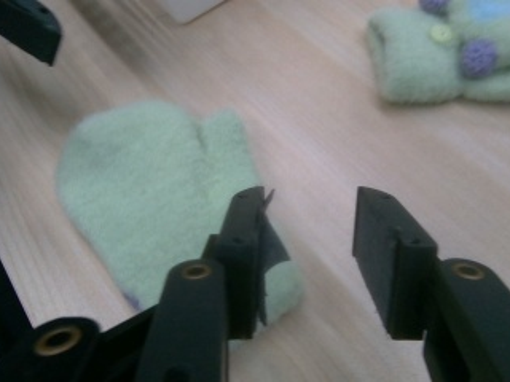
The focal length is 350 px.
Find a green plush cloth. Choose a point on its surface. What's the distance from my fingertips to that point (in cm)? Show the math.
Where the fingertips would meet: at (305, 211), depth ~ 11.2 cm
Green plush cloth: at (155, 167), depth ~ 13.9 cm
Forward = object depth - fingertip depth = 13.9 - 11.2 = 2.7 cm
Right of the fingertips ~ -5.8 cm
Down from the fingertips ~ -1.6 cm
Total distance = sqrt(forward**2 + right**2 + down**2) = sqrt(2.7**2 + (-5.8)**2 + (-1.6)**2) = 6.6 cm
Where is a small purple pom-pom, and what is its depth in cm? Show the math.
Pixel: (478, 50)
Edges: (478, 40), (478, 77)
Size in the image = 77 - 40 = 37 px
Physical size ~ 1.7 cm
Distance = focal length * physical size / size in the image = 350 * 1.7 / 37 = 16.1 cm
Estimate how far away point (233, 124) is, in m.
0.156
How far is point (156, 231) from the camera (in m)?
0.133
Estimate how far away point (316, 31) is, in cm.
19.9
